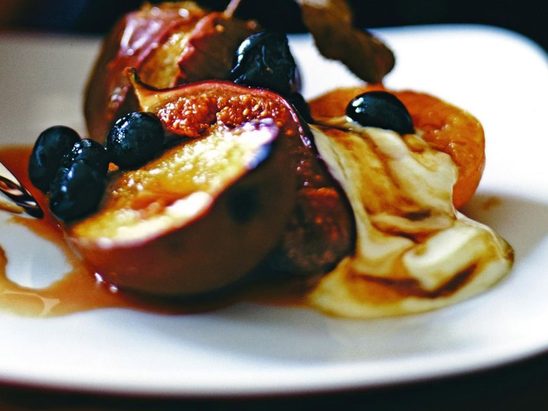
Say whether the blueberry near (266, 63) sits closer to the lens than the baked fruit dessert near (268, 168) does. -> No.
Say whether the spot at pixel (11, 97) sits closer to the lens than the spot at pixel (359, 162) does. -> No.
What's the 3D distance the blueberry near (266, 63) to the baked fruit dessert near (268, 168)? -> 4.3 cm.
